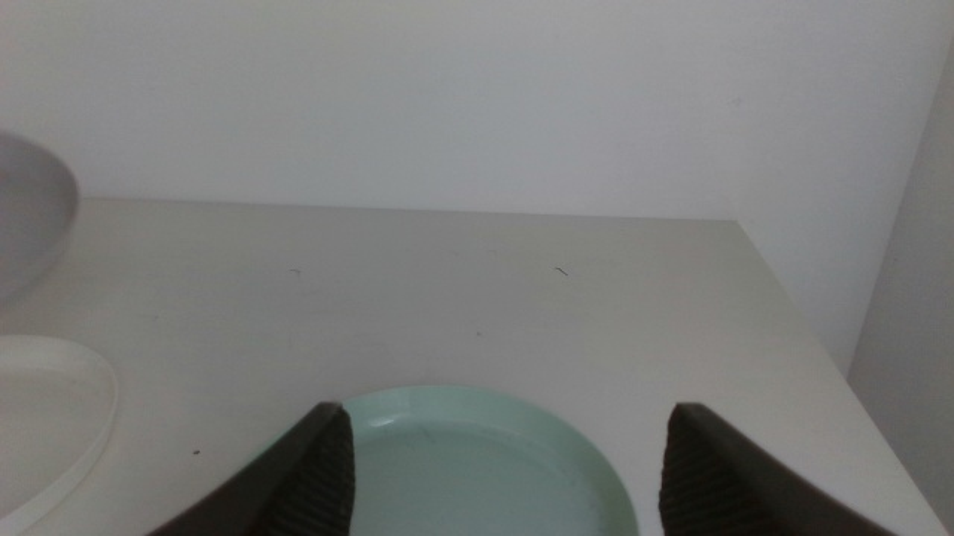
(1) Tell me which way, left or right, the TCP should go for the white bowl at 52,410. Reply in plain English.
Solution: Left!
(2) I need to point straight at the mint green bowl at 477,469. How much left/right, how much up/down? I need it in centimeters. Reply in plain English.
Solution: I'd say 0.5 centimetres to the left and 13.9 centimetres down.
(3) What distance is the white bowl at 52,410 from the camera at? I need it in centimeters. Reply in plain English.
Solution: 38.3 centimetres, roughly.
